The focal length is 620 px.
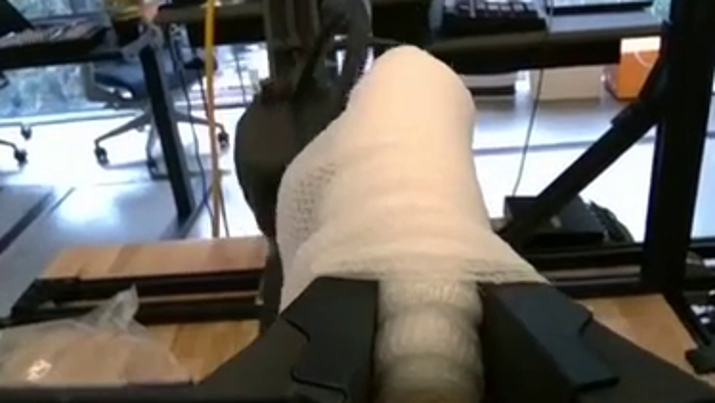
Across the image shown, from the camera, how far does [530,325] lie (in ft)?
0.236

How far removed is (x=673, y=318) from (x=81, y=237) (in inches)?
87.72

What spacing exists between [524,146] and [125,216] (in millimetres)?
1696

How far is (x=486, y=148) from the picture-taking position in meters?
2.695

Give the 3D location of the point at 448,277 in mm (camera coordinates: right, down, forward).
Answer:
(13, 11, 88)

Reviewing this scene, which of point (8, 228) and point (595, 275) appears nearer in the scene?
point (595, 275)

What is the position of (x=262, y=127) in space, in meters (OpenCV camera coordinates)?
(-0.048, -0.038, 0.309)

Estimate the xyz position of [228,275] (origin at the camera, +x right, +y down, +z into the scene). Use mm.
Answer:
(-156, 89, 752)

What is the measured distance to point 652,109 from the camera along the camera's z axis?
57.8 centimetres

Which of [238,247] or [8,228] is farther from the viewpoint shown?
[8,228]

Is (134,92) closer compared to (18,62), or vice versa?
(18,62)

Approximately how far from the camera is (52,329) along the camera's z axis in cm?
64.9

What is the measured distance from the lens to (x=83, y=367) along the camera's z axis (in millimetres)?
621

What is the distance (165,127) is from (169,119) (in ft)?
0.105

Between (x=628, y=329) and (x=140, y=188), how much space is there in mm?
2419

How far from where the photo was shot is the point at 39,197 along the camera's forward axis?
8.954ft

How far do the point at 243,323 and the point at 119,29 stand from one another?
4.782 ft

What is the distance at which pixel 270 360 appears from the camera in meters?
0.065

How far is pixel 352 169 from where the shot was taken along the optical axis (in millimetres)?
109

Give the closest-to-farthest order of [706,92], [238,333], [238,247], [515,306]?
[515,306]
[706,92]
[238,333]
[238,247]

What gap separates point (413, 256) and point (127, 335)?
635 millimetres

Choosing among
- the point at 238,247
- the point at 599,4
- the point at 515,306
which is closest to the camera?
the point at 515,306

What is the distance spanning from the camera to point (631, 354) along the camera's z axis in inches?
2.60
